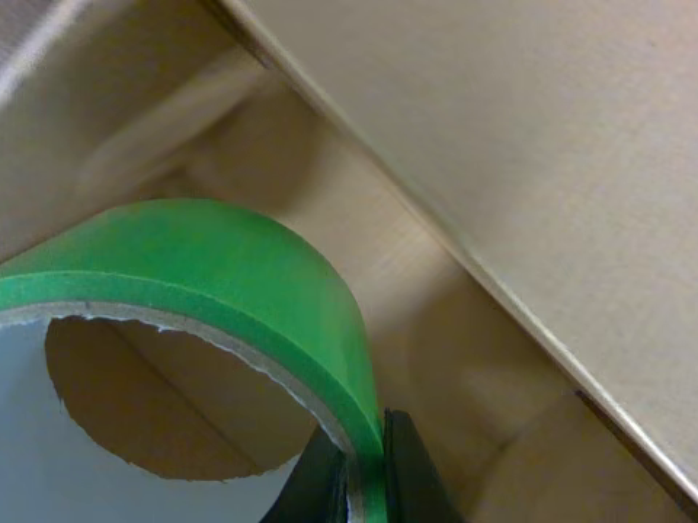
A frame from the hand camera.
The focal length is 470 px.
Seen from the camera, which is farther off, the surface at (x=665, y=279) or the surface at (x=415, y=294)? the surface at (x=415, y=294)
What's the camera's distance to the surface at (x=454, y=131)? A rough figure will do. 10 centimeters
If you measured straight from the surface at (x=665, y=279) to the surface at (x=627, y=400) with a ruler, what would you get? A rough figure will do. 3 centimeters
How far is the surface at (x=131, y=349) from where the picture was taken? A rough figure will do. 21 centimeters
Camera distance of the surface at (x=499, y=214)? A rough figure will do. 10 centimeters
